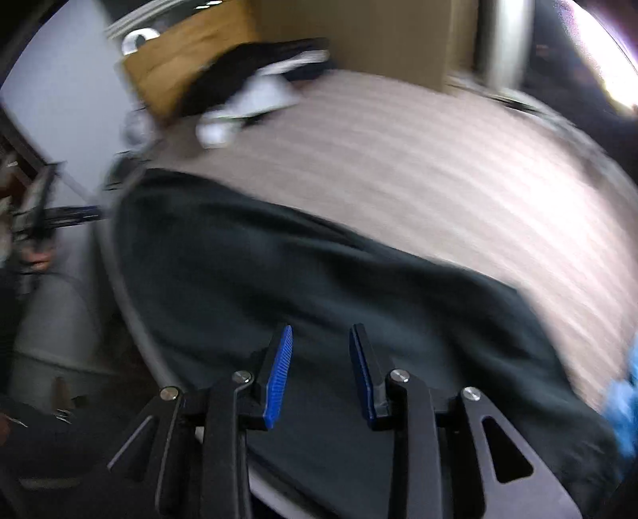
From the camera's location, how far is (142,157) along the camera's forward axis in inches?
17.92

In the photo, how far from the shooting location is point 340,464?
145mm

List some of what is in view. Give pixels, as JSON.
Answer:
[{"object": "blue garment", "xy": [626, 407]}]

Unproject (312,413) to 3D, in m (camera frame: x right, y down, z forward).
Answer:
(-0.005, 0.118, 0.172)

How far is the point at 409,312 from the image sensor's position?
0.20 metres

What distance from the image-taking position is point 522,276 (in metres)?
0.20

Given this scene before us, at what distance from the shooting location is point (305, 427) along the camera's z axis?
167 mm

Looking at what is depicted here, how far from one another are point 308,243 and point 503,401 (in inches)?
9.11

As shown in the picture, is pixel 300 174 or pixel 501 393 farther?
pixel 300 174

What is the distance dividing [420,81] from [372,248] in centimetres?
38.0

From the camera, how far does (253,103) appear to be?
0.33 m

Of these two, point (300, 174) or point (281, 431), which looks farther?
point (300, 174)

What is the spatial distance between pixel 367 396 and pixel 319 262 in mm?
165

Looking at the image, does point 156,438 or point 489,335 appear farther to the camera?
point 489,335

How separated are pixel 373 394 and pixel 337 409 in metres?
0.13

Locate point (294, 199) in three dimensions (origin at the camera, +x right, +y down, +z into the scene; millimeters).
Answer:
(-28, -76, 277)

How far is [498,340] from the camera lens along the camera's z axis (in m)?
0.16

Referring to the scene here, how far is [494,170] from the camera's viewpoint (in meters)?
0.25
